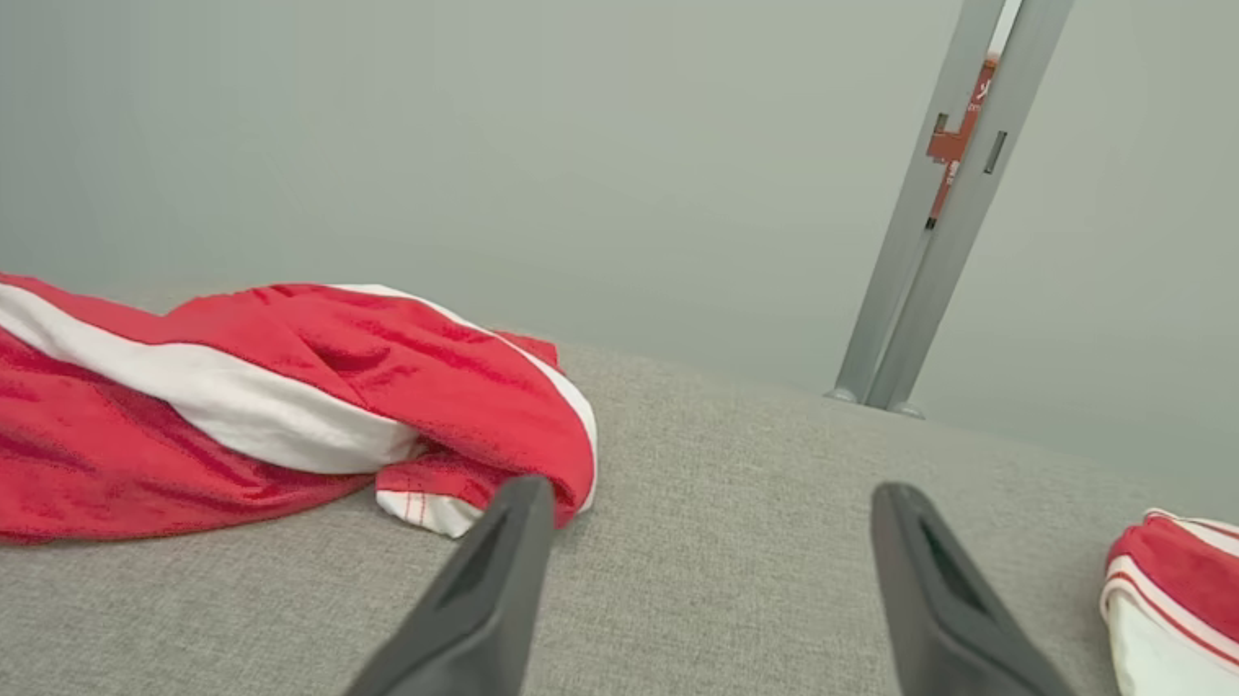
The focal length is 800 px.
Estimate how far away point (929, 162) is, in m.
0.670
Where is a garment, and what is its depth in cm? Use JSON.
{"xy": [123, 422], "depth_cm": 25.5}
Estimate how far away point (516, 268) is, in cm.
74.2
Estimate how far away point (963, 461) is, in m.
0.415
